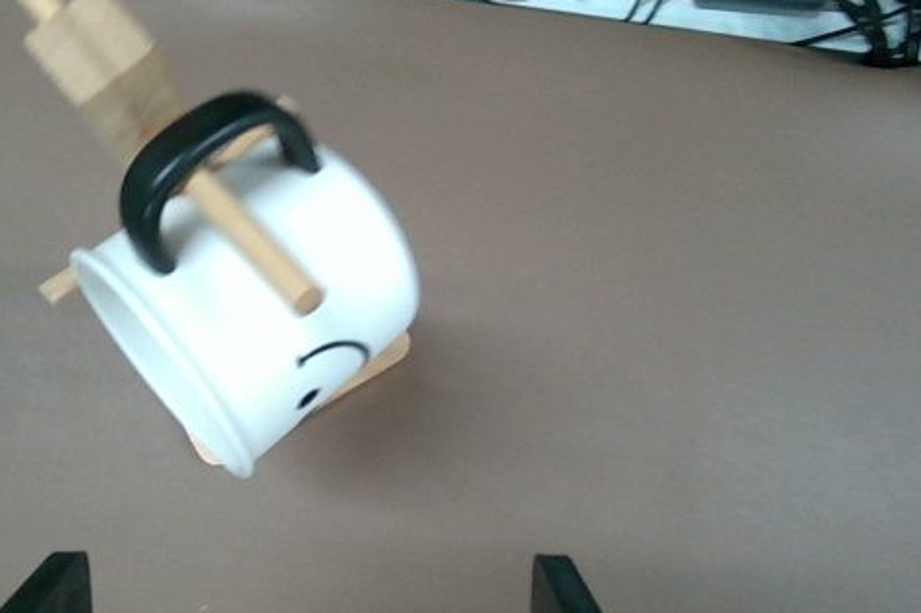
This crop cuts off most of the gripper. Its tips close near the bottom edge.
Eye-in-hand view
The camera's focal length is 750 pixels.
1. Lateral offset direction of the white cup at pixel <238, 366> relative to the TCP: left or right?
left
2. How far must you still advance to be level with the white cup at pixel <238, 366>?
0.059m
